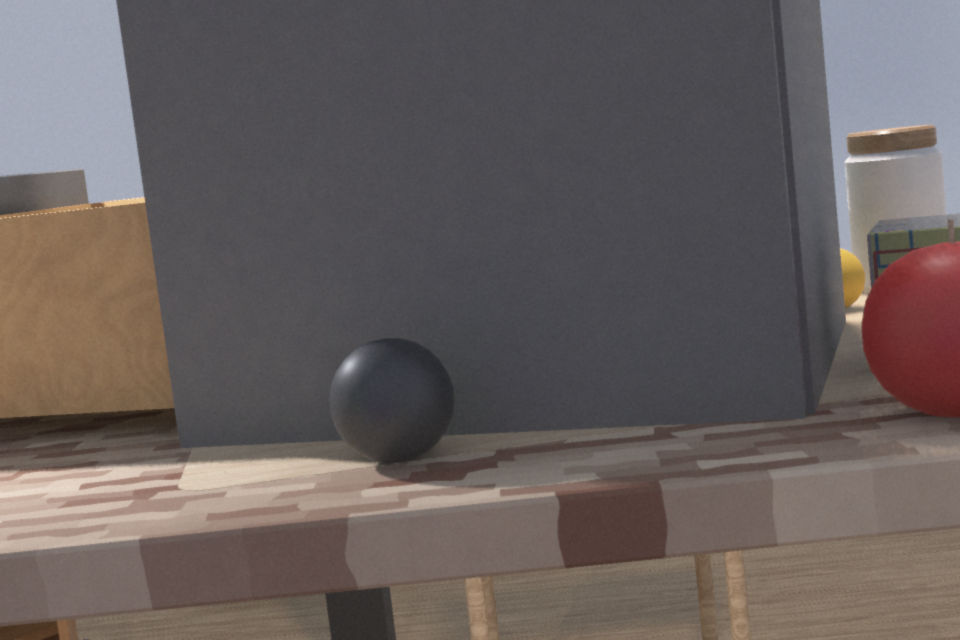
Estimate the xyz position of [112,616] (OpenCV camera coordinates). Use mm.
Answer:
(-895, 722, 3411)

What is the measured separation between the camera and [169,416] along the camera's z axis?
836 mm

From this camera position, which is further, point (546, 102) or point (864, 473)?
point (546, 102)

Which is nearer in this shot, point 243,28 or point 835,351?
point 243,28

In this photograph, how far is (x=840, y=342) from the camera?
2.702ft

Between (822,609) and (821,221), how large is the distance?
7.561 feet

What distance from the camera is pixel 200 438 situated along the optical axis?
2.388 feet

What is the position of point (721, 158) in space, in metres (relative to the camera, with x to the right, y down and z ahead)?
(0.108, -0.072, 0.626)

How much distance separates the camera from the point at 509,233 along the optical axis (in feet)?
2.169

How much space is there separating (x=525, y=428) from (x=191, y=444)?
182 mm

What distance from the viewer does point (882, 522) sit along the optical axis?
545 mm

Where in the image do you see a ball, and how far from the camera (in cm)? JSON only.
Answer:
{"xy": [391, 400], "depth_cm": 61.0}

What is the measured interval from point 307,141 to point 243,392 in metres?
0.133

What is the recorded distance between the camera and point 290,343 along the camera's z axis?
0.704 m

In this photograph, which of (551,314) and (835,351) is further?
(835,351)

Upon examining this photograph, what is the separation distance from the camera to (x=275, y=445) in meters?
0.711

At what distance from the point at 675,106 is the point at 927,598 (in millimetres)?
2512

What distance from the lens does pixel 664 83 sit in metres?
0.629
